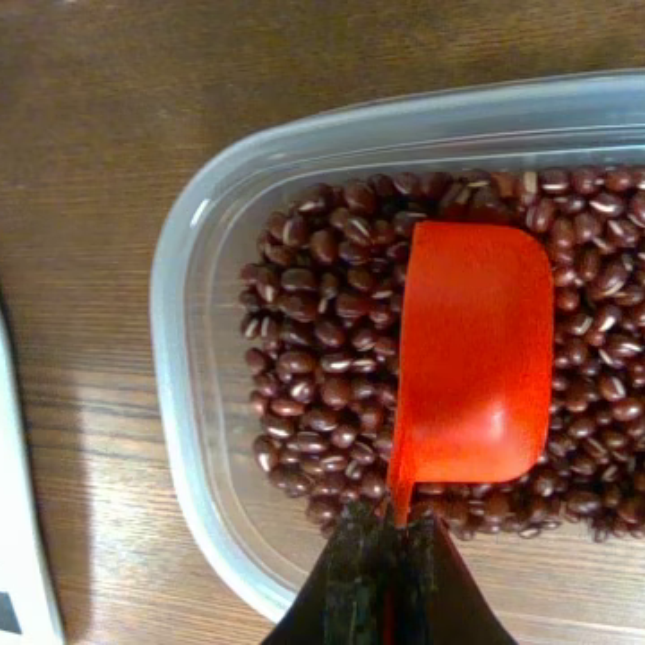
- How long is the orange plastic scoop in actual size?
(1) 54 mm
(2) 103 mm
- (1) 54 mm
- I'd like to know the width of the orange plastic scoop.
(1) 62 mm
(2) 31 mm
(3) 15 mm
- (2) 31 mm
